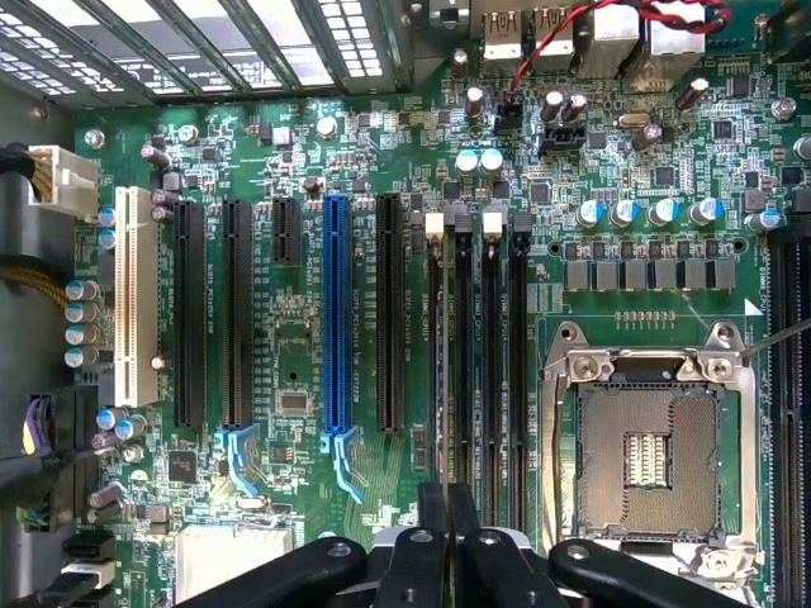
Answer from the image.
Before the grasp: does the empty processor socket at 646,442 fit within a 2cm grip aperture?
no
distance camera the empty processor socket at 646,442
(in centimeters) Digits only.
18.5
